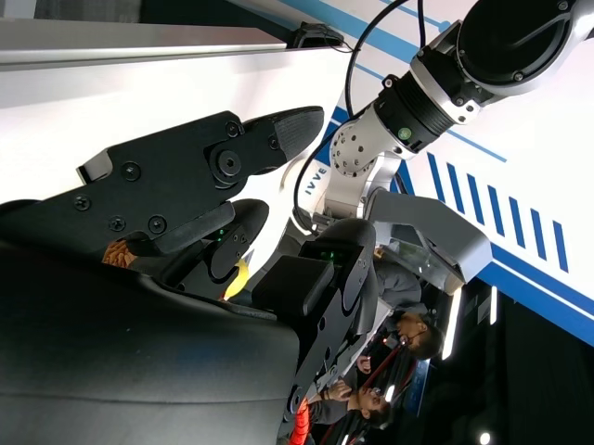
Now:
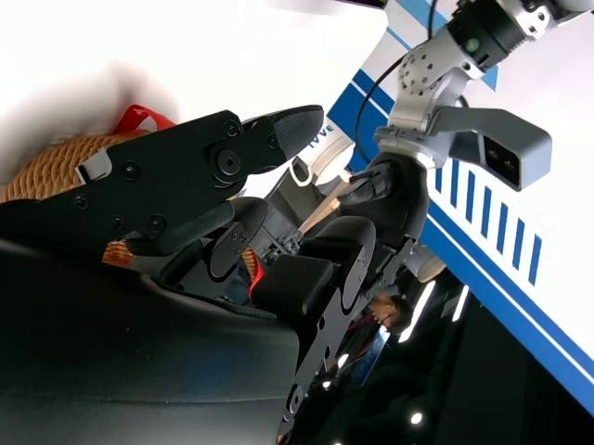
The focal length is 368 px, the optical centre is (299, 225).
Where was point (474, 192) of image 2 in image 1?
[478, 194]
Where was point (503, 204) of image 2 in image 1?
[511, 198]
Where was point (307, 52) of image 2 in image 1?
[282, 105]
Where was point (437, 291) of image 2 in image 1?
[466, 298]
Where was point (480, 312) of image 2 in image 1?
[514, 309]
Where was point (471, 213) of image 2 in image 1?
[481, 216]
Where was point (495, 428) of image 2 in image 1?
[572, 431]
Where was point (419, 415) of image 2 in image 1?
[487, 435]
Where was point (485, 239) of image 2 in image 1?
[503, 237]
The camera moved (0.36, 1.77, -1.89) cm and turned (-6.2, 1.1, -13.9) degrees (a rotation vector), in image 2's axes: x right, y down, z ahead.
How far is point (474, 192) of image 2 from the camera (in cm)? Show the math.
In image 1: (478, 194)
Lens distortion: small
With the camera's turn undone = (478, 194) rotated by (6.2, -1.1, 13.9) degrees = (478, 198)
Parallax in y = 198 − 192 = 6 px, too small to triangulate
Estimated depth ≈ 103.9 cm
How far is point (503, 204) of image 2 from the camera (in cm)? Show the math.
In image 1: (511, 198)
Lens distortion: small
With the camera's turn undone = (511, 198) rotated by (6.2, -1.1, 13.9) degrees = (508, 209)
Parallax in x = 508 − 503 = 5 px, too small to triangulate
Estimated depth ≈ 100.2 cm
